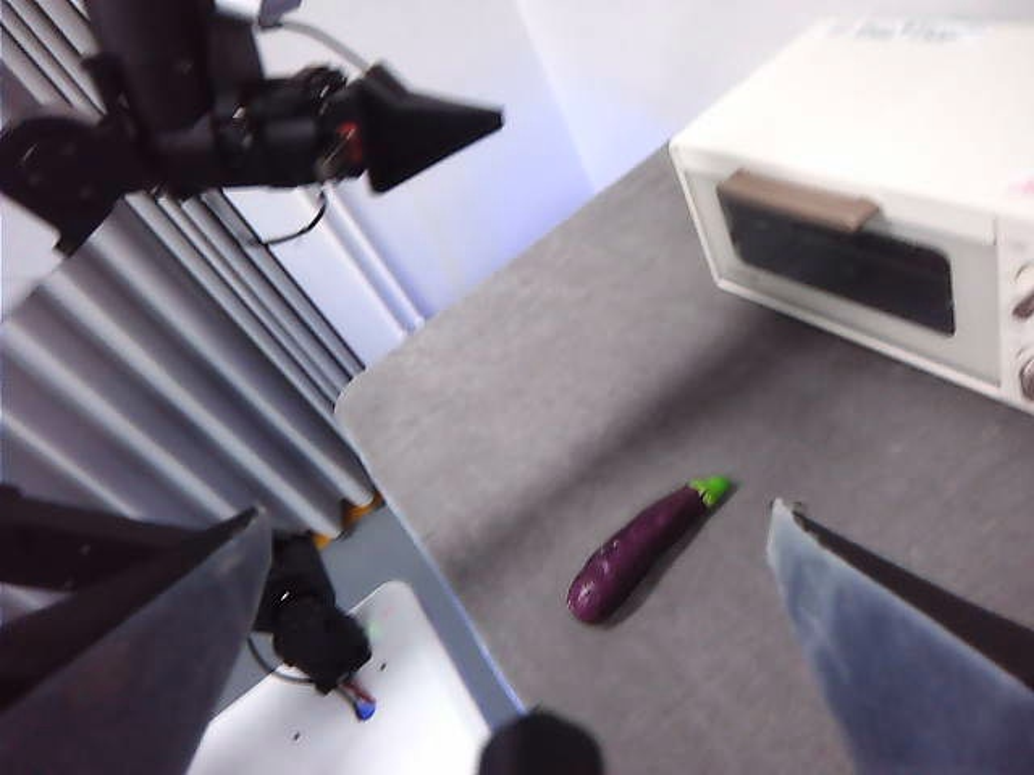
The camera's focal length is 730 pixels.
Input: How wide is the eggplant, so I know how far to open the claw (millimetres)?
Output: roughly 38 millimeters
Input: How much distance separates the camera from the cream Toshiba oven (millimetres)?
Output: roughly 541 millimeters
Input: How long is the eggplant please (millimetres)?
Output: roughly 159 millimeters
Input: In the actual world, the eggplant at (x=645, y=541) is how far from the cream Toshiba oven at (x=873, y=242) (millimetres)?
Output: roughly 283 millimeters
